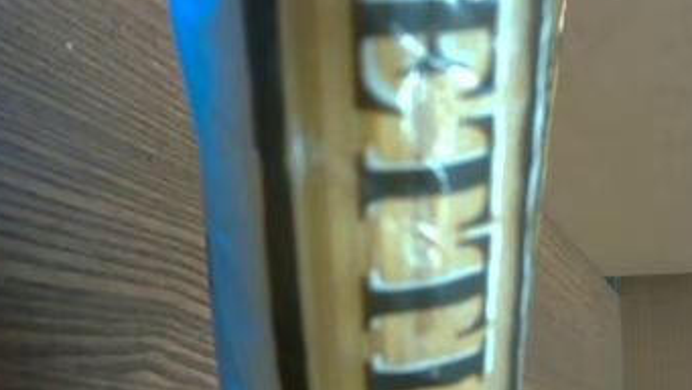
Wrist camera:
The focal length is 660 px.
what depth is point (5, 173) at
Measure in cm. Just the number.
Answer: 16.1
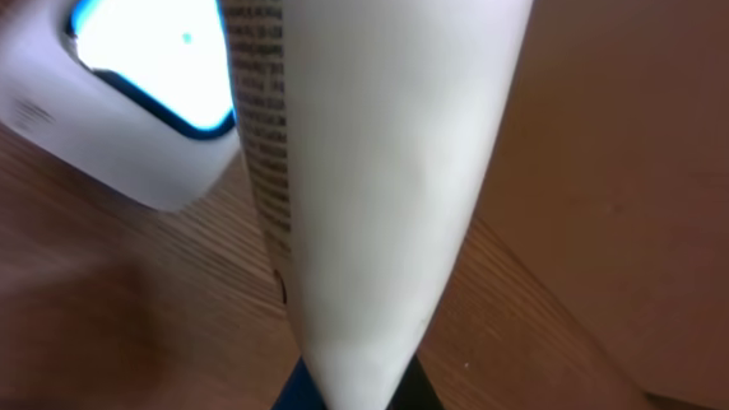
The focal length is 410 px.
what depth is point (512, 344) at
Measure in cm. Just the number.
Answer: 40.6
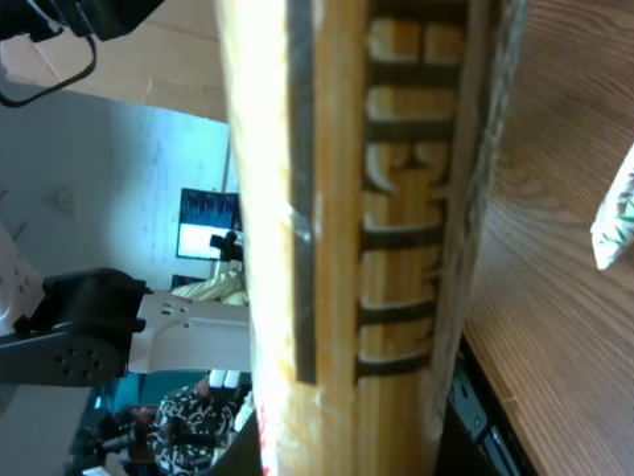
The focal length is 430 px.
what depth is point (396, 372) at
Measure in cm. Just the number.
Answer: 6.1
